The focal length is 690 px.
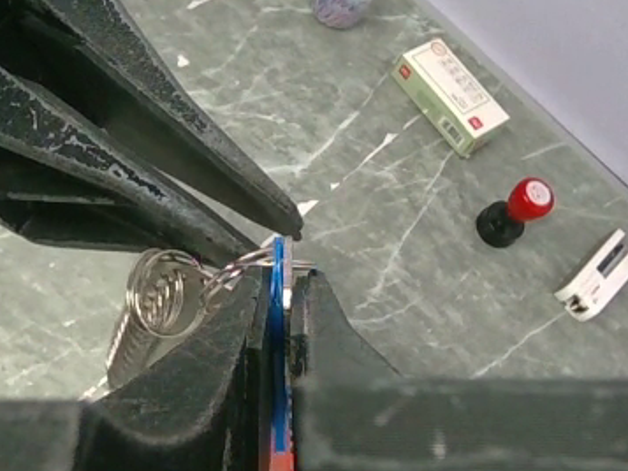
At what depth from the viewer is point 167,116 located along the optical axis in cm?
16.9

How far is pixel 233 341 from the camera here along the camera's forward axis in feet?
0.34

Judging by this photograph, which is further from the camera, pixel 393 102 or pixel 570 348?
pixel 393 102

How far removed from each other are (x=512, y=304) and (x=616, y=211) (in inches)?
7.05

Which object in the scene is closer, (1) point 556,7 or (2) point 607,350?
(2) point 607,350

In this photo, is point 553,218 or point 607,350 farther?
point 553,218

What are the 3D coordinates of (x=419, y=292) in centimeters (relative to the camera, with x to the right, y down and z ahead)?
(9.1, 4.9, 60.2)

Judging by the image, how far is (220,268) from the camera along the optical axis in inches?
7.00

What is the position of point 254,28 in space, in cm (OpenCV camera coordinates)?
(-5.9, -20.2, 66.7)

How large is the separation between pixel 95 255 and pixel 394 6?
0.42 m

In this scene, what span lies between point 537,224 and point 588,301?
0.09m

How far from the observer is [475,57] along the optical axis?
29.51 inches

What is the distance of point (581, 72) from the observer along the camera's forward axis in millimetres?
704

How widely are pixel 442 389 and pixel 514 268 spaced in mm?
632

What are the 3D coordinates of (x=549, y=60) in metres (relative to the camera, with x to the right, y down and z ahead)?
(0.250, -0.186, 0.721)

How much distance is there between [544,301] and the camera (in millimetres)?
636

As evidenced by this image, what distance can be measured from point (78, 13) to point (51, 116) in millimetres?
26

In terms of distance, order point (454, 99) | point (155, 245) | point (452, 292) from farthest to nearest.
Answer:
point (454, 99)
point (452, 292)
point (155, 245)

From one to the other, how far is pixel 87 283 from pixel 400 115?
33.6 cm

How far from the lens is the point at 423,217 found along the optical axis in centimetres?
63.5

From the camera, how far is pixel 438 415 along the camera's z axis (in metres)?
0.04

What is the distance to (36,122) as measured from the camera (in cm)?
15.4

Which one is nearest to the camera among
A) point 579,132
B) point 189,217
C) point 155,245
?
point 189,217
